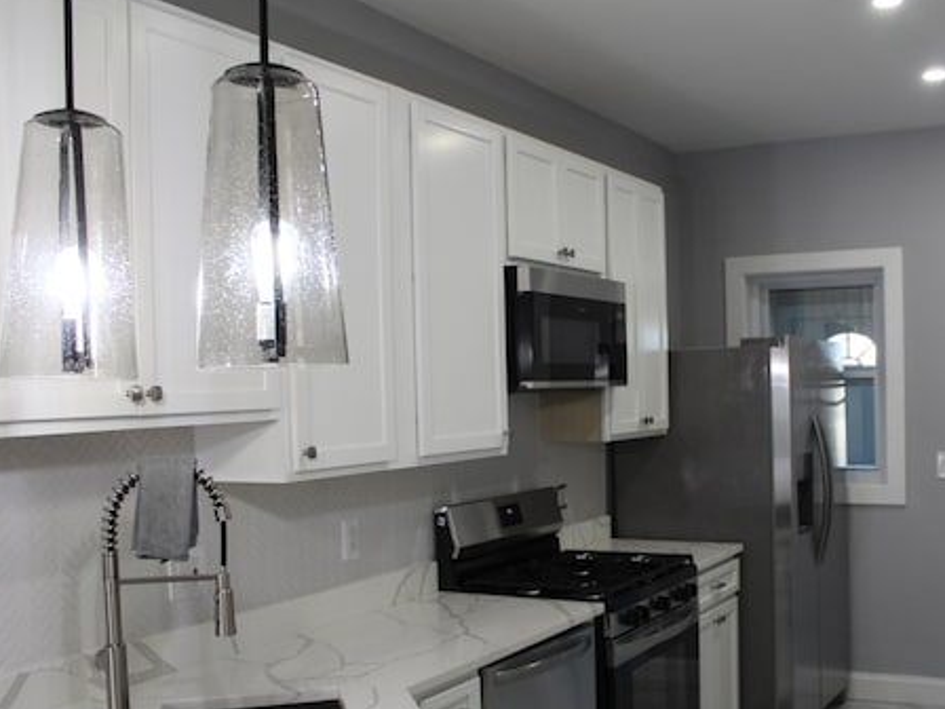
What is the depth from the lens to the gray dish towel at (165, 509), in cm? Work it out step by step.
Opposite edges: (166, 457), (165, 561)
Physical span parallel to the image plane: about 20.2 cm
Span in pixels = sqrt((166 - 165)^2 + (561 - 457)^2) = 104 px
Focal length: about 1160 px
Distance = focal length * physical span / span in pixels = 1160 * 20.2 / 104 = 225.3 cm
